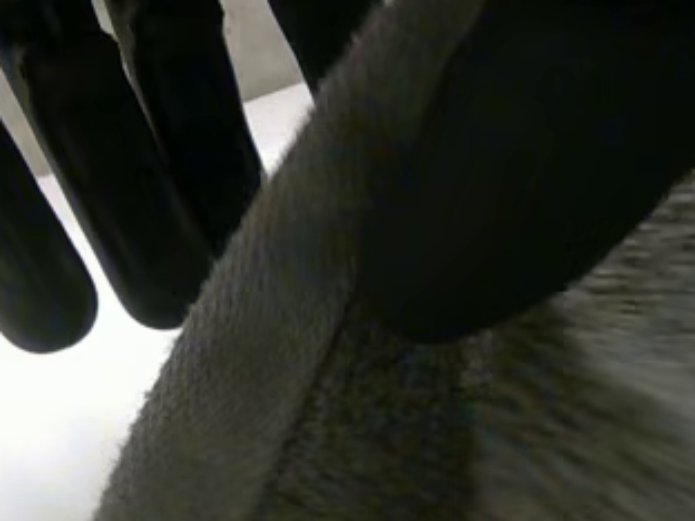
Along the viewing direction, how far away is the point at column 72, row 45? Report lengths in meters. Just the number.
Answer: 0.128
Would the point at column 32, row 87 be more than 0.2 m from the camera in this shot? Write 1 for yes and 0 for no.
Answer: 0
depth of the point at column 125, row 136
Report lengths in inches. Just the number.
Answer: 5.1
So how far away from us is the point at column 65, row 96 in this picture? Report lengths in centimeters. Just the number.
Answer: 12.8
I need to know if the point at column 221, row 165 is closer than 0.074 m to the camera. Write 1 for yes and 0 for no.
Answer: 0
